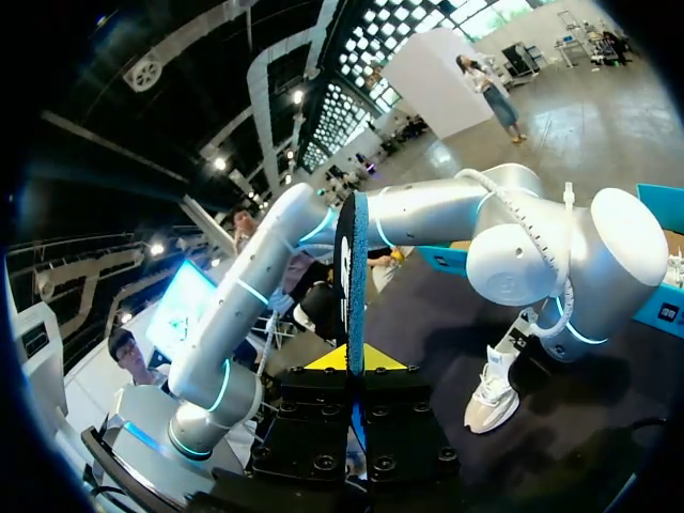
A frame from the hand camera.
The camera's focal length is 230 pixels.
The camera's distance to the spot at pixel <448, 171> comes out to 3.67 metres.
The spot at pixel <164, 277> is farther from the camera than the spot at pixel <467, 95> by 1.02 metres.
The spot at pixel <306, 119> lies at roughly 6.70 metres from the camera.
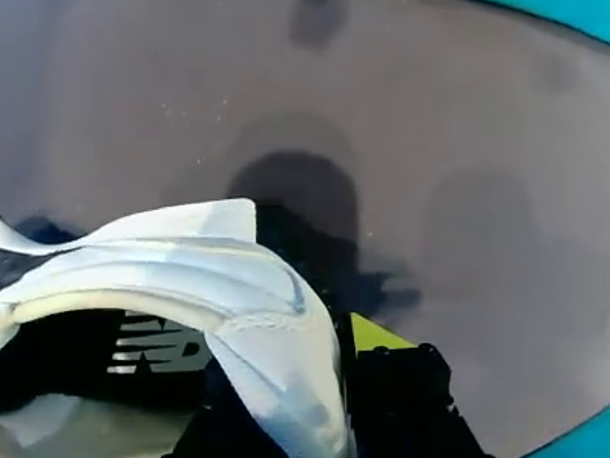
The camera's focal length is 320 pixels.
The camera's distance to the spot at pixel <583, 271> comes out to 0.19 metres.
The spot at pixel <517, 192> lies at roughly 0.17 metres from the camera.
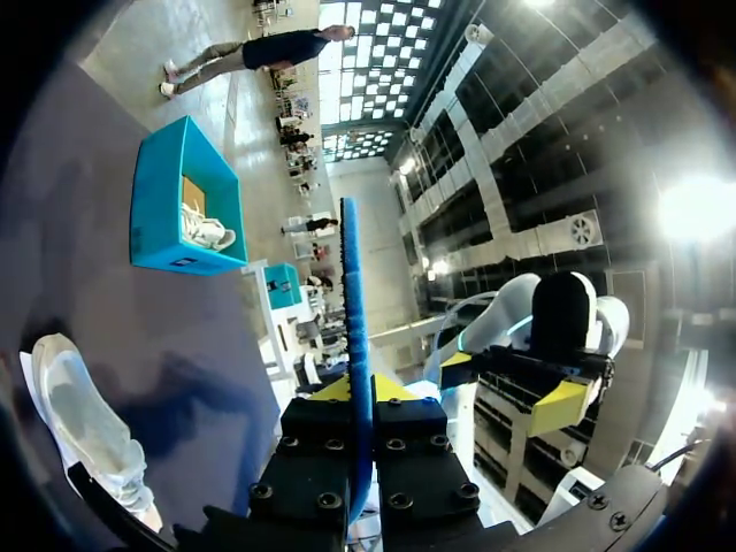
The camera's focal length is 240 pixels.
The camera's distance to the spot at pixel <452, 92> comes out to 5.59 metres.
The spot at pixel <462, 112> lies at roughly 5.59 metres from the camera.
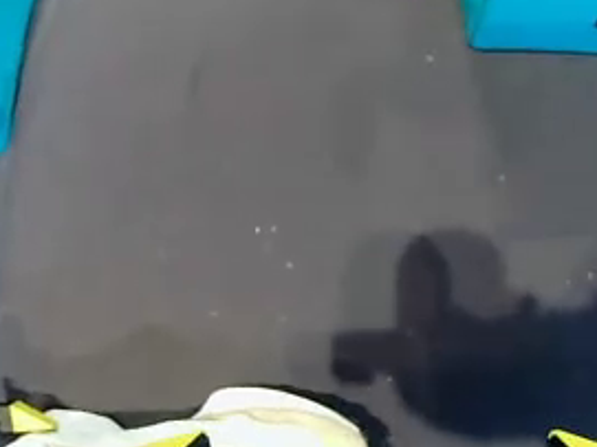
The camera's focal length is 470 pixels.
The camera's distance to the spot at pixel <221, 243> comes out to 0.32 metres.
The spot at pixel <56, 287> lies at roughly 0.35 metres from the camera.
